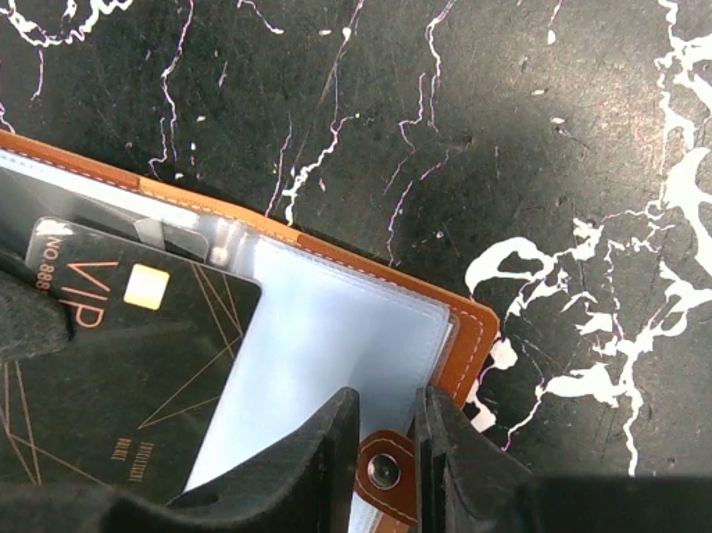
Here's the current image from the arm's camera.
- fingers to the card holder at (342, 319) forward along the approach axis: 1.5 centimetres
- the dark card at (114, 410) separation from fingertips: 7.6 centimetres
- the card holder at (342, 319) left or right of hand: left
